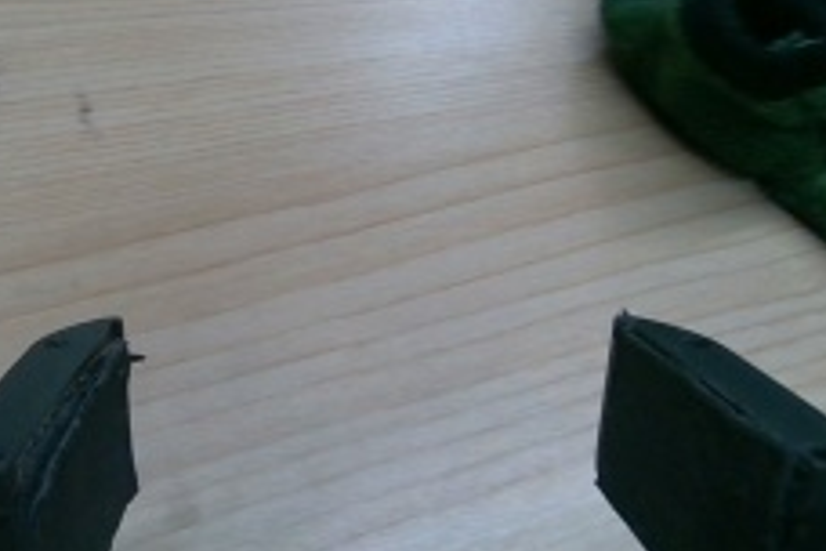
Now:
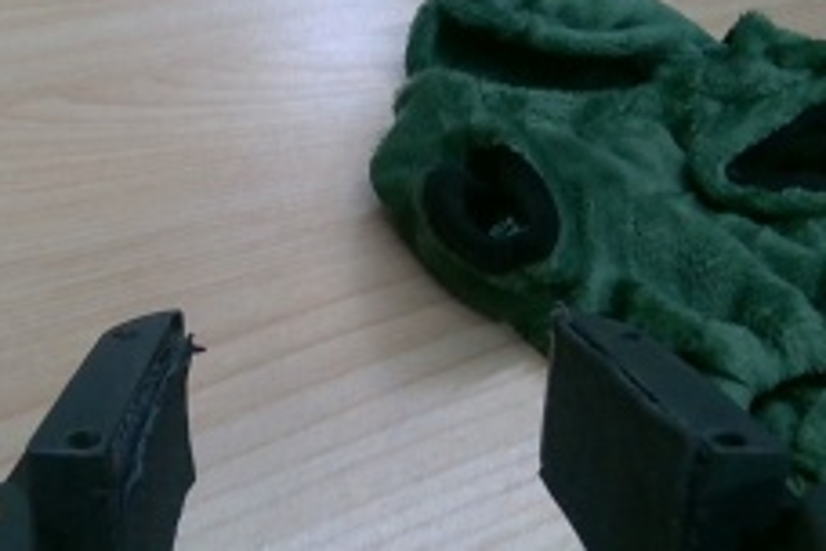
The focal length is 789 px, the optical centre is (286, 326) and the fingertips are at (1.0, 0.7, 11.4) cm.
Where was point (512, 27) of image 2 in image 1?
out of view
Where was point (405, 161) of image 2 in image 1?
out of view
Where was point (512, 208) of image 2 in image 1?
[798, 22]
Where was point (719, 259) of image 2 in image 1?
out of view
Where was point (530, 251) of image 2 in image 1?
[819, 71]
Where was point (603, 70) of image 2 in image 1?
out of view
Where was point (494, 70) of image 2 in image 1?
out of view
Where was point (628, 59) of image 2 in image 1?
out of view
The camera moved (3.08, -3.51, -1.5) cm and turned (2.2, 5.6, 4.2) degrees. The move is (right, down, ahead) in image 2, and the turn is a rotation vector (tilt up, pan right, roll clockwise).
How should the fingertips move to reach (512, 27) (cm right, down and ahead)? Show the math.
In image 1: out of view, so can't triangulate
Depth by eye: about 26.1 cm
Right of the camera = (x - centre x) * depth / focal length = (512 - 286) * 26.1 / 789 = 7.5 cm
Down from the camera = (y - centre y) * depth / focal length = (27 - 326) * 26.1 / 789 = -9.9 cm
From the fingertips = (right, down, depth) - fingertips = (7.5, -9.9, 26.1) - (1.0, 0.7, 11.4) = (6.5, -10.6, 14.7) cm
Is that point where the fingertips would close? no
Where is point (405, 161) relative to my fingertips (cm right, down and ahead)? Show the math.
In image 1: out of view, so can't triangulate
Depth by eye: about 22.4 cm
Right of the camera = (x - centre x) * depth / focal length = (405 - 286) * 22.4 / 789 = 3.4 cm
Down from the camera = (y - centre y) * depth / focal length = (161 - 326) * 22.4 / 789 = -4.7 cm
From the fingertips = (right, down, depth) - fingertips = (3.4, -4.7, 22.4) - (1.0, 0.7, 11.4) = (2.4, -5.4, 11.0) cm
Is that point where the fingertips would close? no
